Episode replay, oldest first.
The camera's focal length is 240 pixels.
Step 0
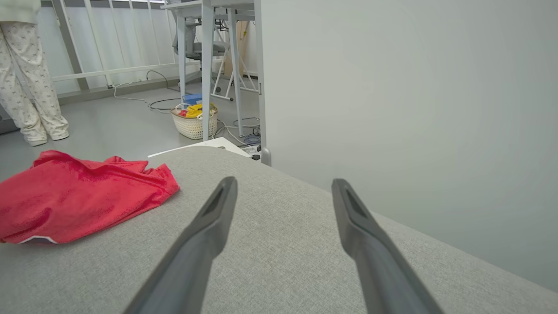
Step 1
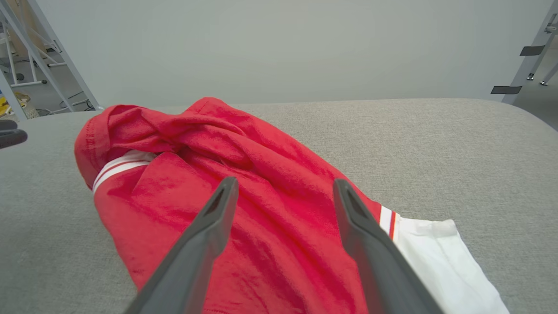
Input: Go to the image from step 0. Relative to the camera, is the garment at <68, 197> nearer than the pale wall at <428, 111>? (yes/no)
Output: yes
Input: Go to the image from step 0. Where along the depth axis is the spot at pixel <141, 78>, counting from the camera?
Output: 2776 mm
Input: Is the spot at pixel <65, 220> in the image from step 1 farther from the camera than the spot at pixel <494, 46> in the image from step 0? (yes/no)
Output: no
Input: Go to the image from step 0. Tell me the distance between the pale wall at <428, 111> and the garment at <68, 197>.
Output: 566 mm
